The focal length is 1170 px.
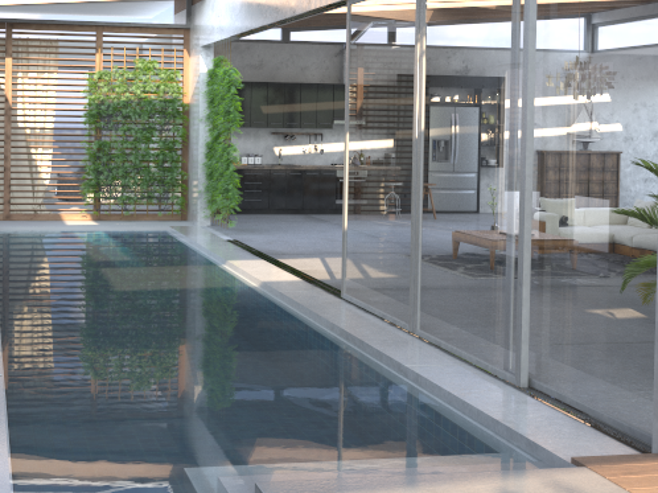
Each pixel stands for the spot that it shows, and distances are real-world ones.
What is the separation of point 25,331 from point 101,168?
9196 mm

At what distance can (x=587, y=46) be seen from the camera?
6.69 metres

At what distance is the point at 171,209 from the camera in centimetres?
1860

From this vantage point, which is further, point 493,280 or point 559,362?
point 493,280

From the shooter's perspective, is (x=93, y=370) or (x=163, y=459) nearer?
(x=163, y=459)

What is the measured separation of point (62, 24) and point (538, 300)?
12.4m

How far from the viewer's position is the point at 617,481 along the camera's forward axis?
547 cm

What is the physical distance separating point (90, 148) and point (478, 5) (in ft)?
36.8

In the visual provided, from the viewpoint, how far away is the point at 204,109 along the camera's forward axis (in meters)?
17.7

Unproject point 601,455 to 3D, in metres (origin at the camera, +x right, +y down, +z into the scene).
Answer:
(1.33, 1.02, 6.00)

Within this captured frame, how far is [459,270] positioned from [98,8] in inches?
447

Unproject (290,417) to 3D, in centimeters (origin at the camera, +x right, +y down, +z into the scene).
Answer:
(-23, 96, 674)

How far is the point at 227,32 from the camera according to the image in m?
15.6

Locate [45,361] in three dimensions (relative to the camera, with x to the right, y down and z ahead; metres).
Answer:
(-1.94, 0.79, 7.99)

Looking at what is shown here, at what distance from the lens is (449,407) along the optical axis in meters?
7.11

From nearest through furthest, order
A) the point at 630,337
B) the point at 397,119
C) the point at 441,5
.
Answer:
the point at 630,337, the point at 441,5, the point at 397,119

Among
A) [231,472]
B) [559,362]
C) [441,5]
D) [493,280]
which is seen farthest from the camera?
[441,5]

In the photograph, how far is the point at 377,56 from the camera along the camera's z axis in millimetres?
9846

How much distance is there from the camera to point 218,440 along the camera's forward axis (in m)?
6.19

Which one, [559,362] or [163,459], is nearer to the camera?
[163,459]

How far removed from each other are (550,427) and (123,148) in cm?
1273

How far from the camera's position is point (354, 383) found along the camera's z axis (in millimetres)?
7644

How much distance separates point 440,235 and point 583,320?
6.35 ft
